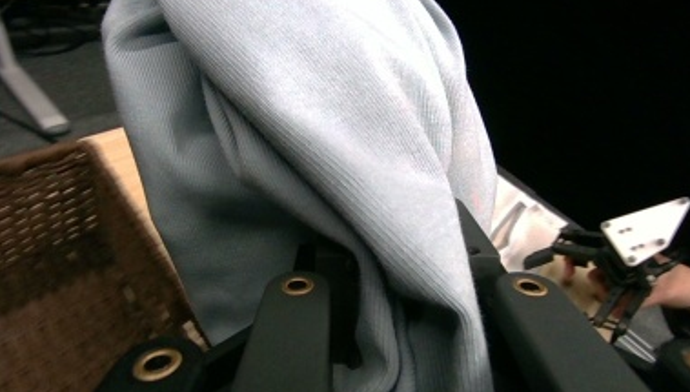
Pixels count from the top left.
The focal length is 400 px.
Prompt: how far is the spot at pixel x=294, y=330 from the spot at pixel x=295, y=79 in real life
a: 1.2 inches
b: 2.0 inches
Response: b

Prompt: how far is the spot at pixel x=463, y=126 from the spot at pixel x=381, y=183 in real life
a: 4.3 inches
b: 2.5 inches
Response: b

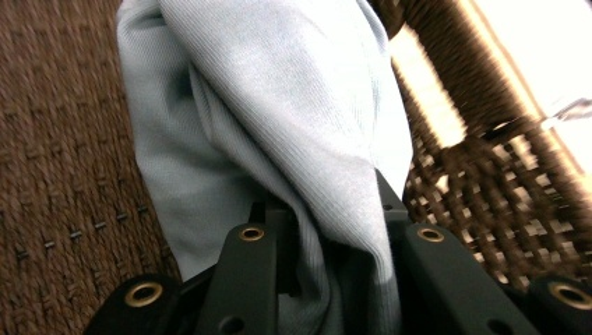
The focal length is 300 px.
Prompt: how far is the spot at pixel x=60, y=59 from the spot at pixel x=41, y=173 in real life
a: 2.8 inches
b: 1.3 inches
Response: a

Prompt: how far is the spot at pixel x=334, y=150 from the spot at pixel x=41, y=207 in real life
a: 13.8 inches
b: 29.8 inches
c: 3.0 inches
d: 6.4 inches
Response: d

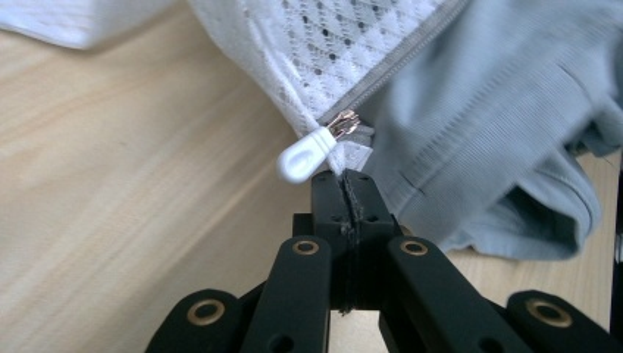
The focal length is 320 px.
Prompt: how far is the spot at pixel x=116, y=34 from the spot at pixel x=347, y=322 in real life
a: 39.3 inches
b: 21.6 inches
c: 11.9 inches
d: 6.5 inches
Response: d

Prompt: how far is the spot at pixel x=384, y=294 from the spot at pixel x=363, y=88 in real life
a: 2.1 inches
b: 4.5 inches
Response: a

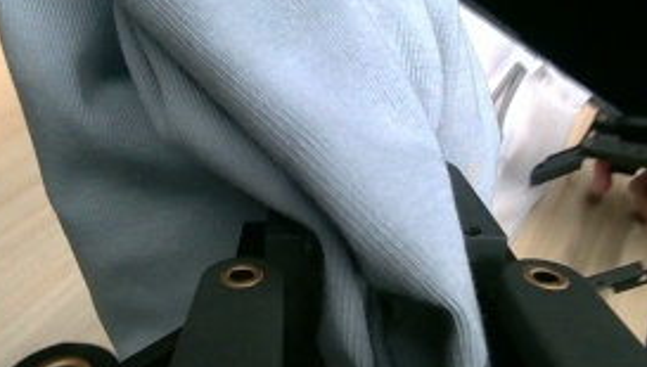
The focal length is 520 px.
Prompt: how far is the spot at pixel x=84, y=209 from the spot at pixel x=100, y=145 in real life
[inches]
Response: 0.6 inches.

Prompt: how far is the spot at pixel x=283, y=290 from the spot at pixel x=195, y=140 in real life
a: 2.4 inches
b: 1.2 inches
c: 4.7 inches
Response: b

